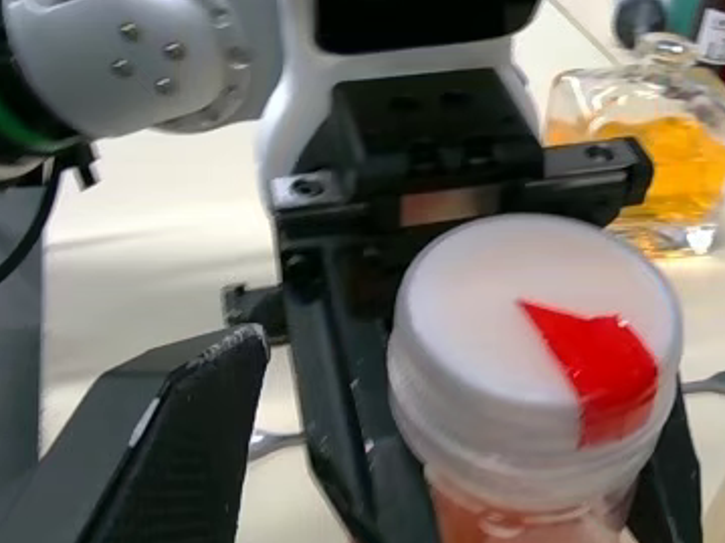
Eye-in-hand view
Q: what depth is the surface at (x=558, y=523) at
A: The camera is separated from the surface at (x=558, y=523) by 0.10 meters.
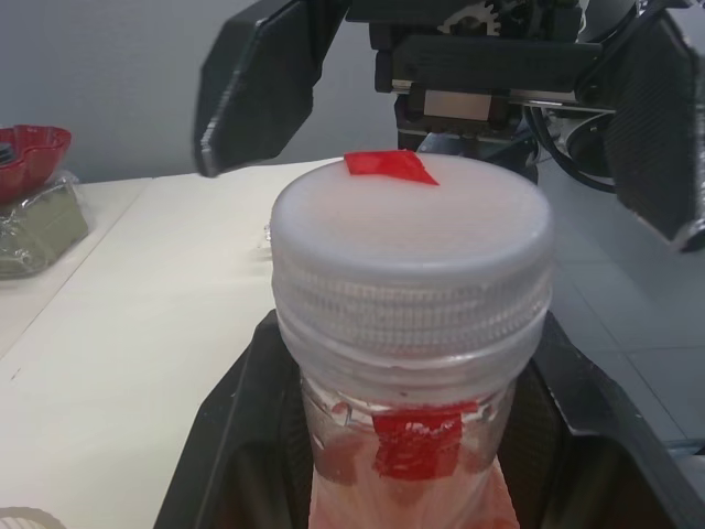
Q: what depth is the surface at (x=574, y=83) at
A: The camera is separated from the surface at (x=574, y=83) by 0.11 meters.
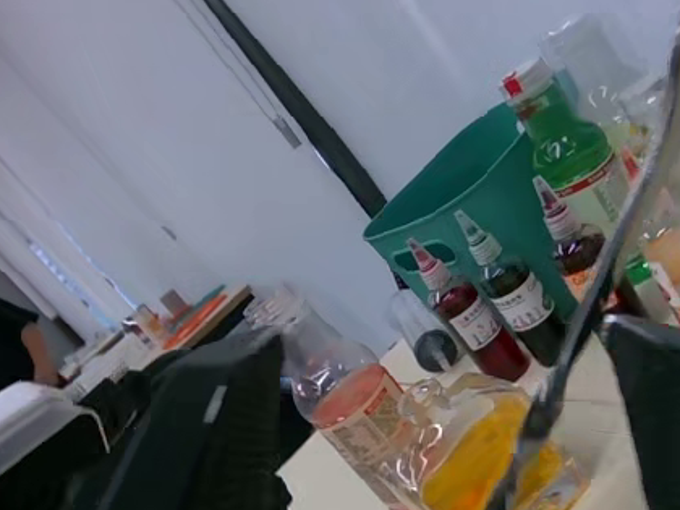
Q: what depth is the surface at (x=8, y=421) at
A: The camera is separated from the surface at (x=8, y=421) by 0.16 meters.
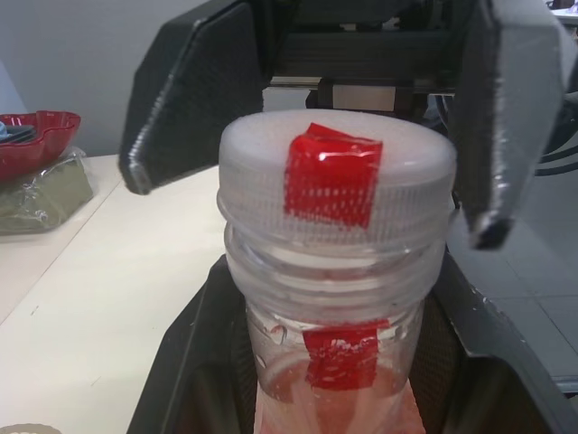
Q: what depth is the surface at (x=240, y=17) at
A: The camera is separated from the surface at (x=240, y=17) by 0.07 meters.
